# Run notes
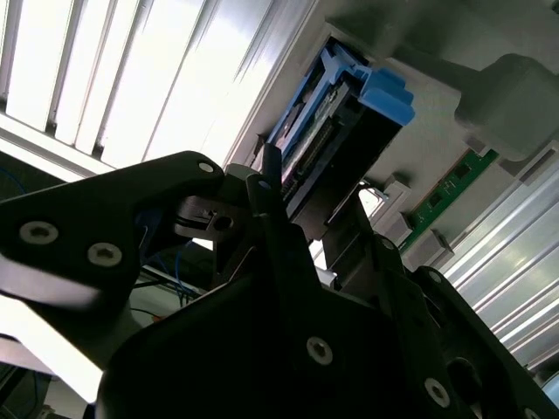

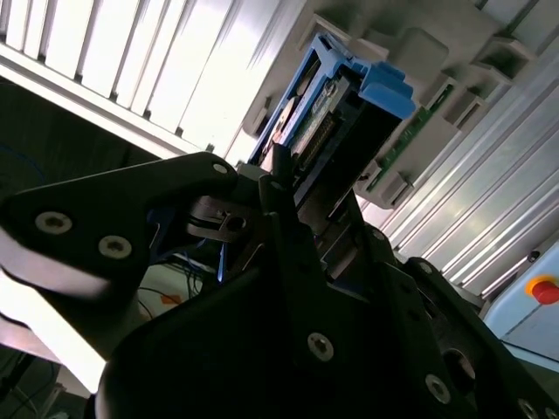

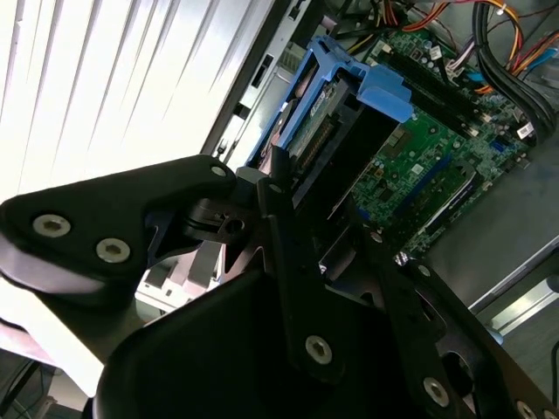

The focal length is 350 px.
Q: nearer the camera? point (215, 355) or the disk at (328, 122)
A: Point (215, 355).
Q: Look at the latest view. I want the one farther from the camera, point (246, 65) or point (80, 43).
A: Point (80, 43).
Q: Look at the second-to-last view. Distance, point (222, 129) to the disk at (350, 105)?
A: 28.6 cm.
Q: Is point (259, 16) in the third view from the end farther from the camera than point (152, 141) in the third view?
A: No.
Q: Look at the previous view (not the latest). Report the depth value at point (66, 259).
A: 6.3 cm.
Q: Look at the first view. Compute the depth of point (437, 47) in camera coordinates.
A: 23.1 cm.
